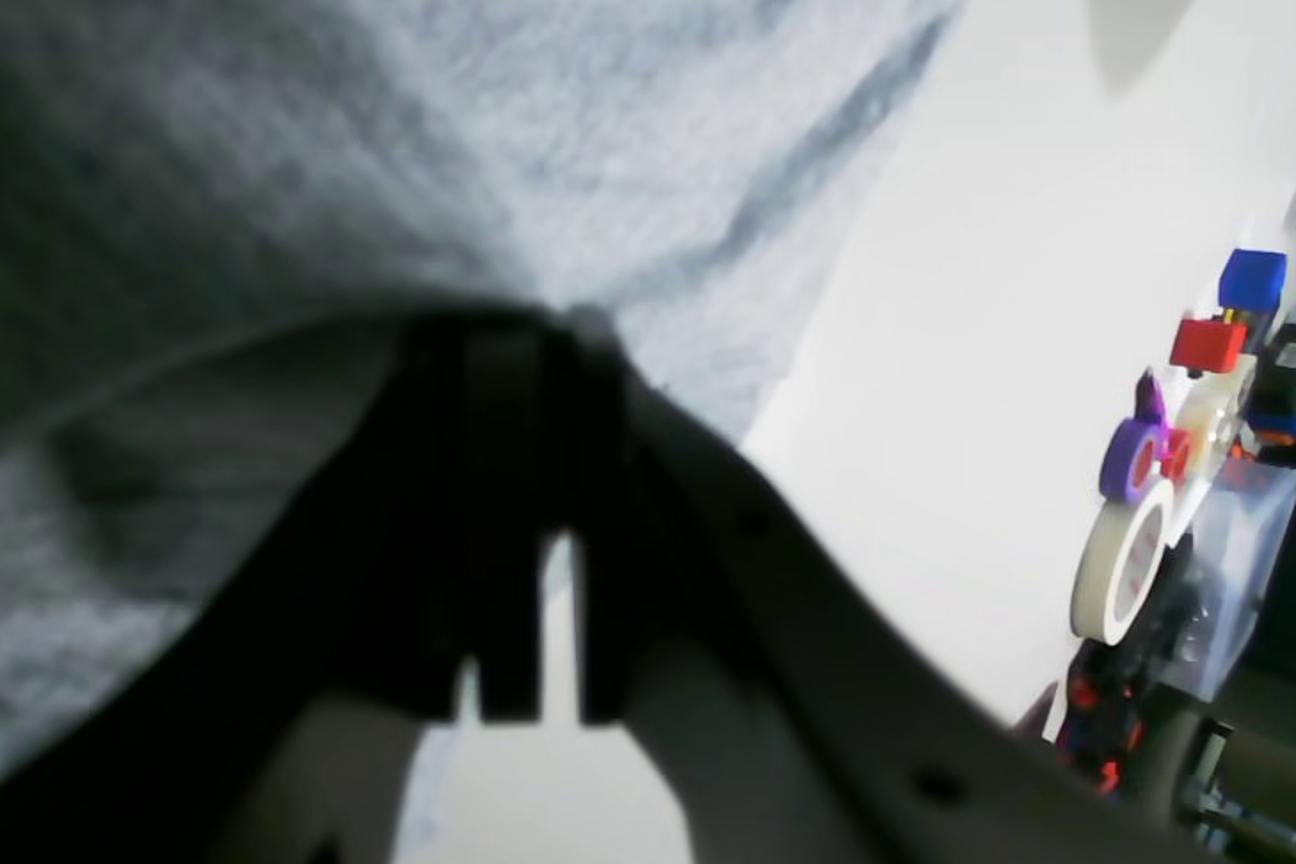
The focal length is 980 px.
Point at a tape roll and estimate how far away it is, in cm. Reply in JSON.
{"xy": [1124, 548], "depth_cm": 61.7}
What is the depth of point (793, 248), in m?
0.29
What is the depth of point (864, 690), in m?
0.07
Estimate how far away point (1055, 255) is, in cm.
44.9
